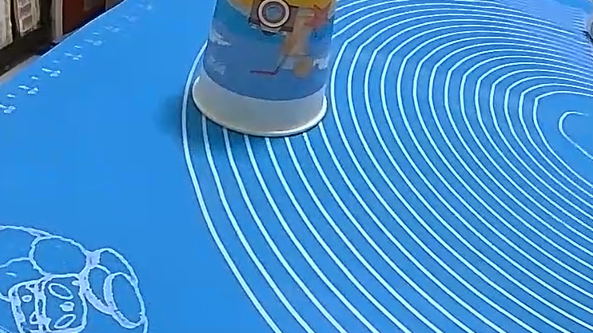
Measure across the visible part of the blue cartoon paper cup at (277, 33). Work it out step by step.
Real span ≈ 5.6 cm
Edge pixels: (212, 16), (330, 47)
Span in pixels = √((330 - 212)² + (47 - 16)²) = 122 px
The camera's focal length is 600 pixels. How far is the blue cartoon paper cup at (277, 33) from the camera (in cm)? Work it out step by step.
Distance from the camera = focal length · real span / span in pixels = 600 · 5.6 / 122 = 27.5 cm
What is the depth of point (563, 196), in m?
0.30
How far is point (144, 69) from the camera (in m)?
0.29
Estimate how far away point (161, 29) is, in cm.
32.9
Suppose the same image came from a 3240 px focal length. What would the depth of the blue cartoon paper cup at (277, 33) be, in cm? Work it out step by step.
Distance from the camera = focal length · real span / span in pixels = 3240 · 5.6 / 122 = 148.7 cm
